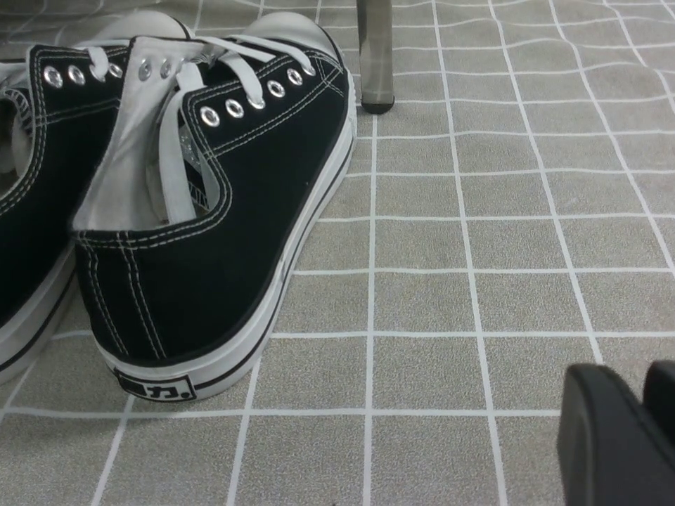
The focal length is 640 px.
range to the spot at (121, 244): 21.3 centimeters
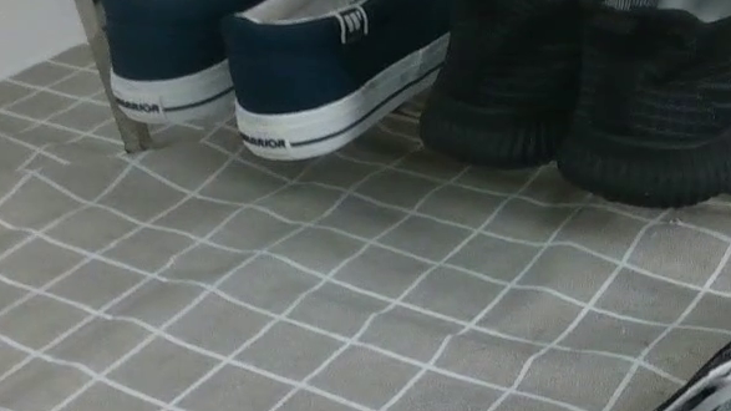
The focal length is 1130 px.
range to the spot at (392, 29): 65.8 centimeters
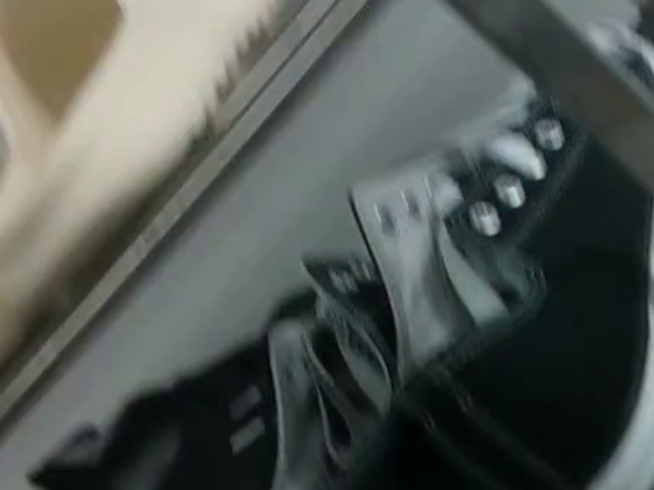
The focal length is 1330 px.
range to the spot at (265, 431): 55.6 centimeters
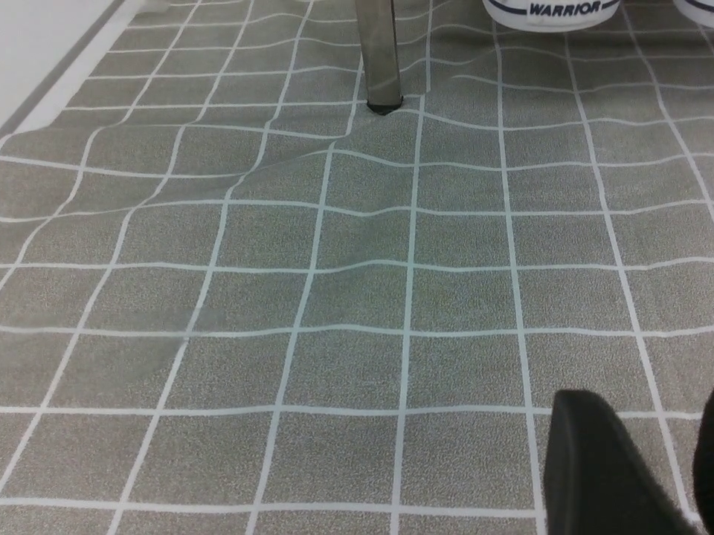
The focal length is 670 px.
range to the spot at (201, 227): 37.9 centimeters
